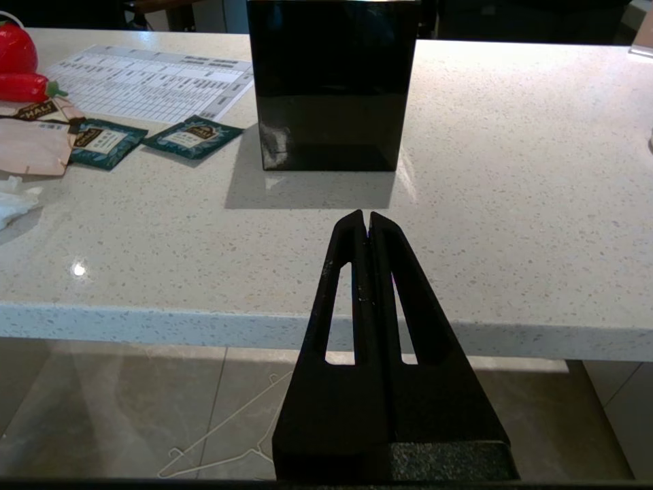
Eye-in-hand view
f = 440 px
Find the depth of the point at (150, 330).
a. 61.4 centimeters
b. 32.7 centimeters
b.
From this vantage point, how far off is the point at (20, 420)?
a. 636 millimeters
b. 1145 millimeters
b.
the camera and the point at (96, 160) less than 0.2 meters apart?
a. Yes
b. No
b.
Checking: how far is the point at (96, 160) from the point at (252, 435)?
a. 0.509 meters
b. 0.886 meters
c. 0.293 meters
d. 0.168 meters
b.
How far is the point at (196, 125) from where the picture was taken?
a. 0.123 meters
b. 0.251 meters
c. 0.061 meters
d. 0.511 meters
d.
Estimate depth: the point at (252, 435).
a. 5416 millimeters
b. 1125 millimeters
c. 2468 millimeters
b.
